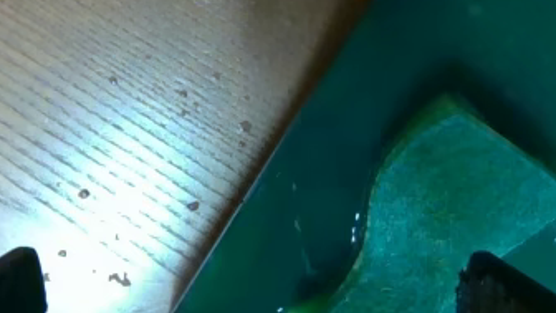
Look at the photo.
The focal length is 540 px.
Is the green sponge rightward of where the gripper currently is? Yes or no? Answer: Yes.
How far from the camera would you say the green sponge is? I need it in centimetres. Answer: The depth of the green sponge is 20.3 centimeters.
